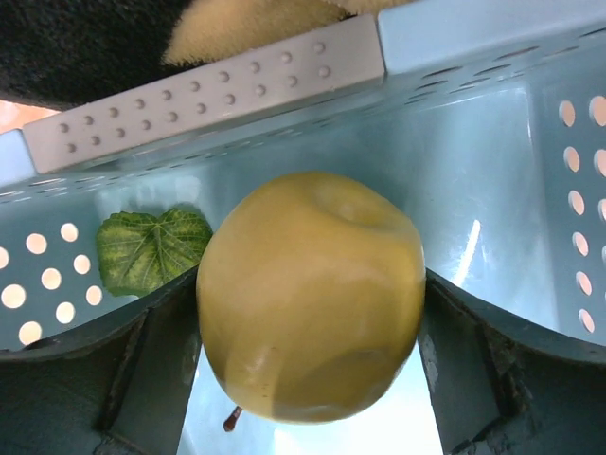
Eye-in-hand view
<question>what is distance between the blue basket located at x=493, y=172 and the yellow fruit located at x=317, y=274
Measure in cm. Just the number.</question>
<answer>9.2</answer>
<question>How wide should I open the fingers to get around the yellow fruit located at x=317, y=274 in cm? Just the number.</question>
<answer>6.7</answer>
<question>nearer the camera? the yellow fruit located at x=317, y=274 or the blue basket located at x=493, y=172</question>
<answer>yellow fruit</answer>
